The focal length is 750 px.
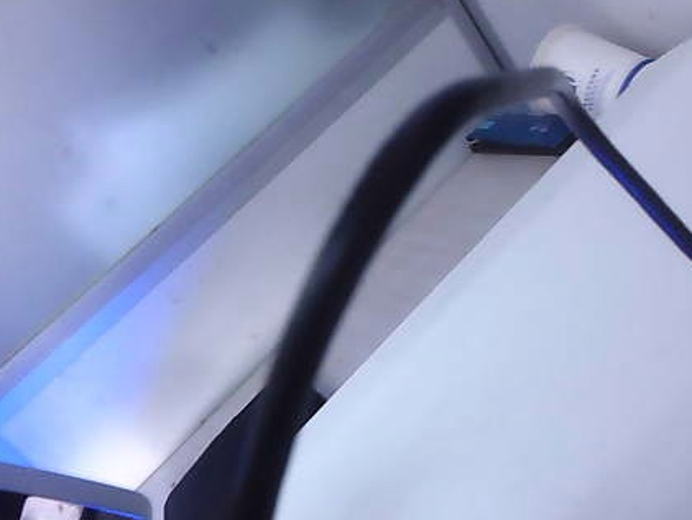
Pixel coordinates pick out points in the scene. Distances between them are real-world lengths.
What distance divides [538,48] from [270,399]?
600mm

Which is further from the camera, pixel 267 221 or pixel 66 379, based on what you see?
pixel 267 221

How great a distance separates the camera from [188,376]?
2.302 ft

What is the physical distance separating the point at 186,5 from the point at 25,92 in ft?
0.550

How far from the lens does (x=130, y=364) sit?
674 millimetres

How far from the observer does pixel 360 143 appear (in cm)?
77.3

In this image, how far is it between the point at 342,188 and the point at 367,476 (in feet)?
1.357

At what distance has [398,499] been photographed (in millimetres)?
369

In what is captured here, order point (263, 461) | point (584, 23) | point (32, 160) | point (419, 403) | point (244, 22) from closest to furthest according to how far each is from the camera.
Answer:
point (263, 461), point (419, 403), point (584, 23), point (32, 160), point (244, 22)

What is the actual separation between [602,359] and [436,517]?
0.352ft

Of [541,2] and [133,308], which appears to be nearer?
[541,2]

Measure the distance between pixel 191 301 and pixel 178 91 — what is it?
0.648ft

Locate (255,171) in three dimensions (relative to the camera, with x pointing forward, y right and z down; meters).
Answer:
(0.716, -0.087, -0.085)

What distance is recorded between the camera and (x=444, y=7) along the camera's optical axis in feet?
2.233

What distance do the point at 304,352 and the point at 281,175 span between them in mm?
661

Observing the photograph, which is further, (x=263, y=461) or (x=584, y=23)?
(x=584, y=23)

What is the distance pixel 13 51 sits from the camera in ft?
2.015

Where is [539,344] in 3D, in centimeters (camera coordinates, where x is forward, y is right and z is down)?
(39.6, 10.0, 4.4)

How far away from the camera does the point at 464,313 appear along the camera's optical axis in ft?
1.500

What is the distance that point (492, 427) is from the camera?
37.0cm

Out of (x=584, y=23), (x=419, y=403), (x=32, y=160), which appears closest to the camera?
(x=419, y=403)

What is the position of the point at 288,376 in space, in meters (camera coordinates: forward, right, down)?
(0.081, -0.006, 0.013)

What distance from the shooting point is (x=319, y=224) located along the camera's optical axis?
29.80 inches
